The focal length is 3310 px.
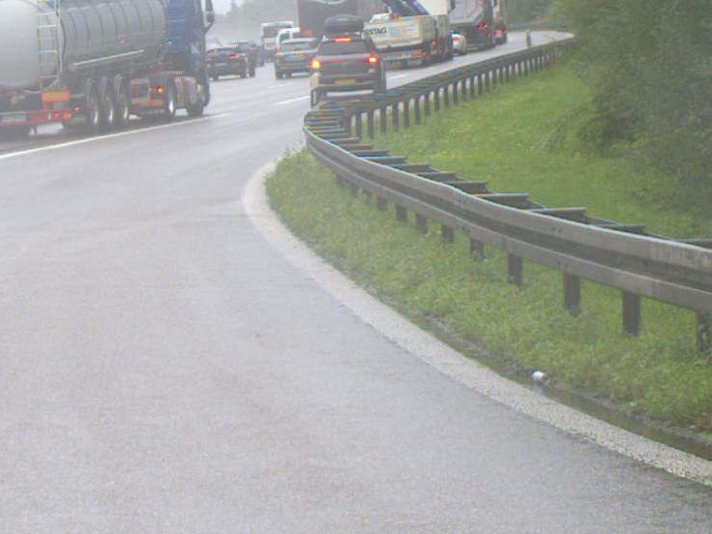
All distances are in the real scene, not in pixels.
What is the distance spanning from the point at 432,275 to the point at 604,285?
318 centimetres

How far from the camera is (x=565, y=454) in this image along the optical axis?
1389 cm

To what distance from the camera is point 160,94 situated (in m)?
73.7

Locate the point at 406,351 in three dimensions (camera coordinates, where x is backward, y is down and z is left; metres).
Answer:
(-18.95, 0.48, -0.29)

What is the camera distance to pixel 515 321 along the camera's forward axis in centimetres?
1957

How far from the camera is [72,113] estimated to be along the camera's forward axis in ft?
216

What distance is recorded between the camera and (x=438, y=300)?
22669mm

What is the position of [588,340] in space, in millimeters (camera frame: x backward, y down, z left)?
(-17596, 383, -1221)

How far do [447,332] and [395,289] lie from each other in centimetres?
361

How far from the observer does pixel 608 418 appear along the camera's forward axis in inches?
603

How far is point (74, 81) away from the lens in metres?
65.6

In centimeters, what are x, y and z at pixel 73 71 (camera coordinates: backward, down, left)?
(-6587, -387, 564)

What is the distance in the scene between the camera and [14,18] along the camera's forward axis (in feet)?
216

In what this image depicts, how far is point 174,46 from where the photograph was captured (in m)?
72.8
